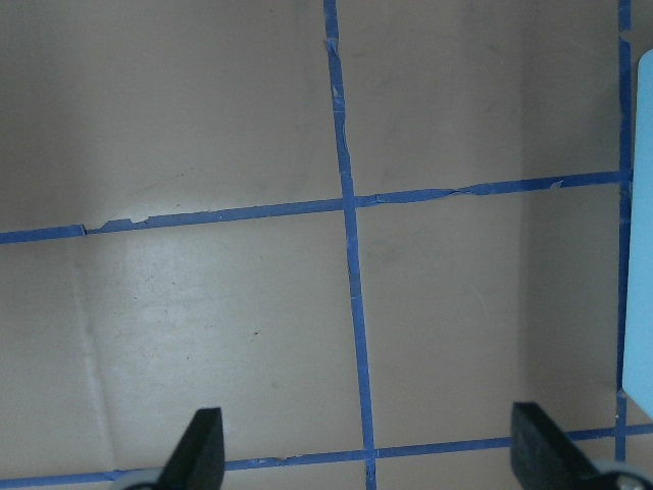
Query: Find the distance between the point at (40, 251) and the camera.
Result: About 415mm.
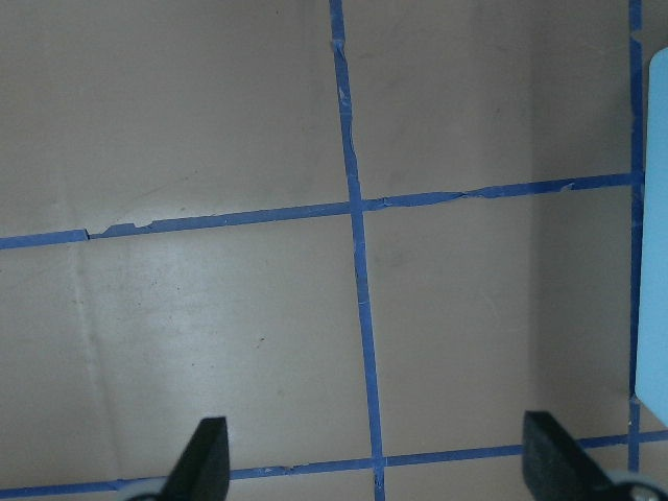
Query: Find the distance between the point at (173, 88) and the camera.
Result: About 392mm.
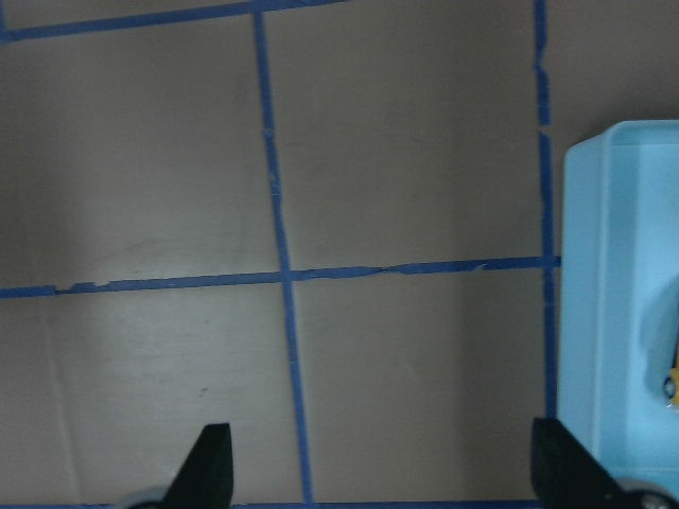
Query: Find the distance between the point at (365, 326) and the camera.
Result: About 461mm.
